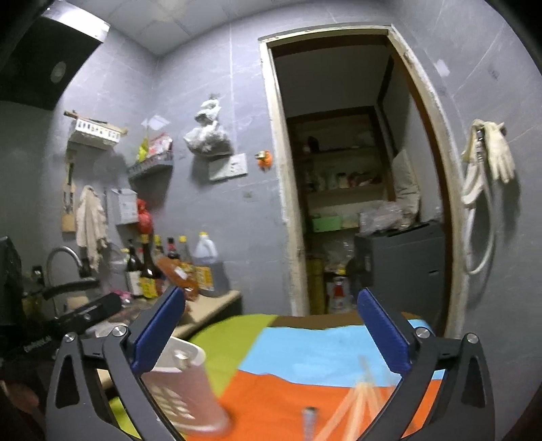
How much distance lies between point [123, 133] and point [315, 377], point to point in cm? 110.1 cm.
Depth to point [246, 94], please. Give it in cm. 79.5 cm.
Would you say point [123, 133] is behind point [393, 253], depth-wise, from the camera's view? No.
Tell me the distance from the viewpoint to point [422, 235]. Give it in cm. 92.1 cm.
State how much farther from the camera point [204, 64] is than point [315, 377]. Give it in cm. 60.6 cm.
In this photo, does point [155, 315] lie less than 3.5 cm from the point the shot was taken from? No.
